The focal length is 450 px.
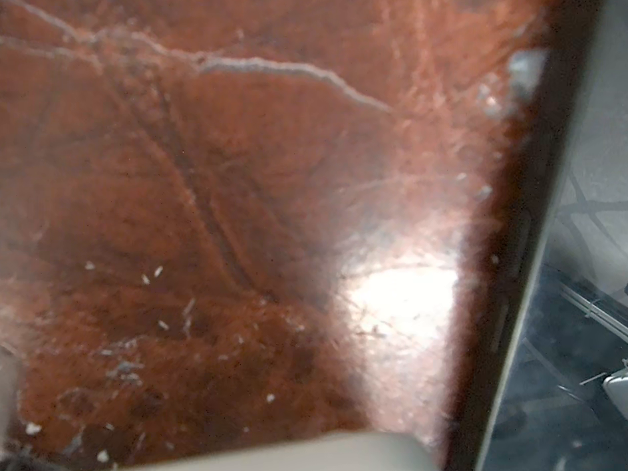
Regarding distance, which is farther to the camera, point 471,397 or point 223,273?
point 471,397

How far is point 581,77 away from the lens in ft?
0.25

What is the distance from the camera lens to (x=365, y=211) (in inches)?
3.19

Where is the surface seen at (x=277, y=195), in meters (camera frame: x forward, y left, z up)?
(0.076, 0.007, 0.006)

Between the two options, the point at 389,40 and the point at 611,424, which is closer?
the point at 389,40

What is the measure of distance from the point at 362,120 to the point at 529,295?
1.58 inches

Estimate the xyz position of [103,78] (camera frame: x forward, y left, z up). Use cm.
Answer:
(6.2, 3.1, 2.2)

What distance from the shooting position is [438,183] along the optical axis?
0.08 m

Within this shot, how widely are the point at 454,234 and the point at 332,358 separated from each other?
0.03 metres

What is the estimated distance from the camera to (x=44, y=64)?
0.06 m

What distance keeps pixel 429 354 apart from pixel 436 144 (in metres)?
0.04

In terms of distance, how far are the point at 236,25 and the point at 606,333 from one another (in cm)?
8.1

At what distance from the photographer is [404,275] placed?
0.289 feet

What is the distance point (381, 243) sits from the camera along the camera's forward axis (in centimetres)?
8.4

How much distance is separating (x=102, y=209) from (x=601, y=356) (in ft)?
0.30

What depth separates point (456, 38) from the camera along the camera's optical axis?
7.4 centimetres

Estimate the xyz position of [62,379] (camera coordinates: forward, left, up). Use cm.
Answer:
(7.8, 4.8, -2.6)

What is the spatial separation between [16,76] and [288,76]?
41 mm

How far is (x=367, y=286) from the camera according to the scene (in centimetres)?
8.7

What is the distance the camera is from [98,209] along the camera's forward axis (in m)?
0.07
